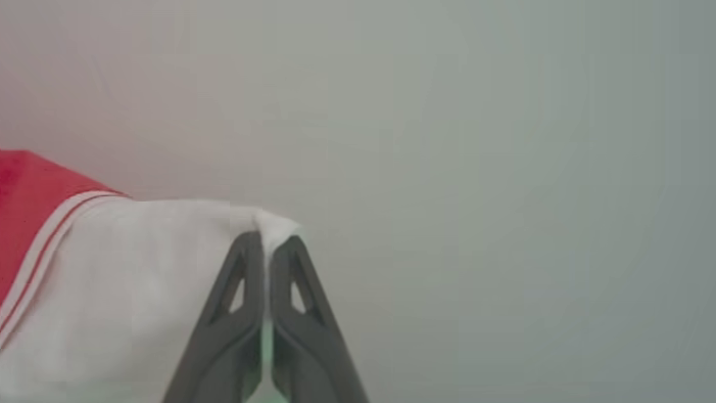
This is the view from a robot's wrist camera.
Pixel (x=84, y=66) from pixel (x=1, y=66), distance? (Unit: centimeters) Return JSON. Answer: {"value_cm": 5.0}
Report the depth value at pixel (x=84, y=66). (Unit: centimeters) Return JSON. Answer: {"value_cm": 21.7}
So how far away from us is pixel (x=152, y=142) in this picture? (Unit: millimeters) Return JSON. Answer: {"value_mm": 235}
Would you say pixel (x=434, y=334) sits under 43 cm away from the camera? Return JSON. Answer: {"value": true}
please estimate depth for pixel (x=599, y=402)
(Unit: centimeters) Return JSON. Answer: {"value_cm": 28.4}
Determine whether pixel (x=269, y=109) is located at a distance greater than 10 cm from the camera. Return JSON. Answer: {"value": true}
